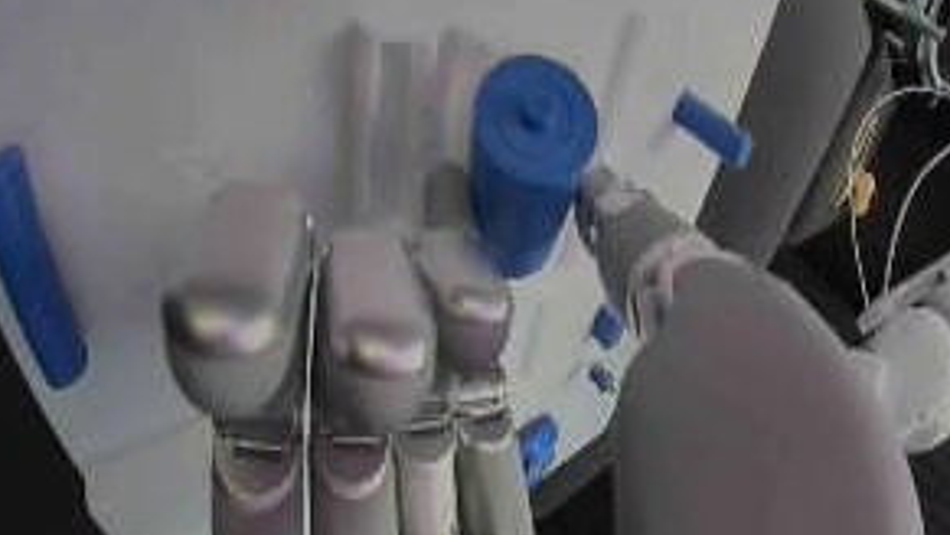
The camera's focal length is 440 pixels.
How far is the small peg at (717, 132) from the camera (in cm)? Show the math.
True size ~ 4.6 cm
Edges: (676, 100), (750, 159)
Size in pixels = sqrt((750 - 676)**2 + (159 - 100)**2) = 95 px
Distance from the camera = focal length * true size / size in pixels = 440 * 4.6 / 95 = 21.3 cm
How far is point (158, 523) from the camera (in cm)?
13.3
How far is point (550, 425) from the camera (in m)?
0.33
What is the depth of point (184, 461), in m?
0.13
